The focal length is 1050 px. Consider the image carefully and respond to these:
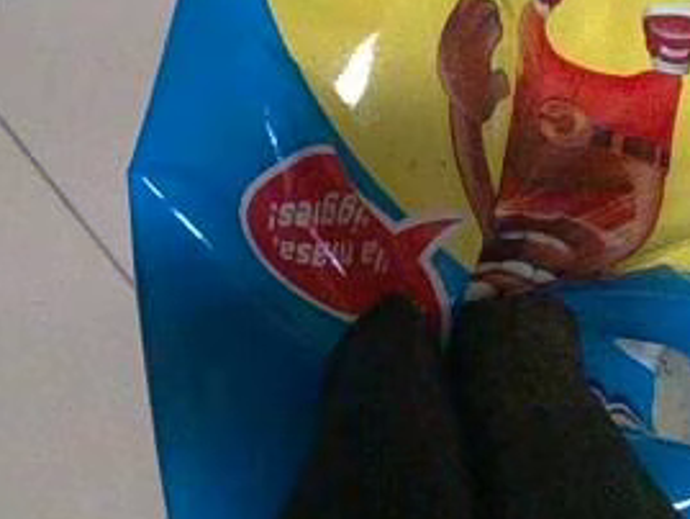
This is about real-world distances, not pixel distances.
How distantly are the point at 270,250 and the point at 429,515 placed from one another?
0.037m

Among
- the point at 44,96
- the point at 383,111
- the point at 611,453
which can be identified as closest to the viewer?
the point at 611,453

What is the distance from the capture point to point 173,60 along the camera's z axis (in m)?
0.095

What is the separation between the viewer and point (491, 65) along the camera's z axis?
102 mm

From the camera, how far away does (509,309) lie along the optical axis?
96mm

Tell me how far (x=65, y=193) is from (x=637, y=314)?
597 millimetres

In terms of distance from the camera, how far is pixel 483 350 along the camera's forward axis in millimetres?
89

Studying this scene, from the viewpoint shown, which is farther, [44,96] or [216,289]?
[44,96]

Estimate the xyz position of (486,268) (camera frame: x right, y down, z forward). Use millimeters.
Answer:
(14, 1, 106)

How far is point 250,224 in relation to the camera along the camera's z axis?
95 mm

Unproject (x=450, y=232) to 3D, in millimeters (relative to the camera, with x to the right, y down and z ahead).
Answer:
(10, -3, 99)

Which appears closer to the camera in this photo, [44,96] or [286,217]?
[286,217]

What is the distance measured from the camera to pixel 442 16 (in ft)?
0.317

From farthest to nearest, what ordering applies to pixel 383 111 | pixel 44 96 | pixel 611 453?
pixel 44 96, pixel 383 111, pixel 611 453

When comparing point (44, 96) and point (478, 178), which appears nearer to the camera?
point (478, 178)

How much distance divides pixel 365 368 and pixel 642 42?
2.02 inches

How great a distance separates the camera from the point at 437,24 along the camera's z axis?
0.097 m

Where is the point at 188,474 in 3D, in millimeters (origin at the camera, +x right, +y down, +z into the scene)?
(-15, 20, 97)

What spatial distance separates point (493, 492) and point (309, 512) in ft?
0.041

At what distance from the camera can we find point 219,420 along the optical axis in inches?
3.80

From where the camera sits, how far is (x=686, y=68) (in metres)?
0.111

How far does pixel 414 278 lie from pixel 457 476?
31 mm
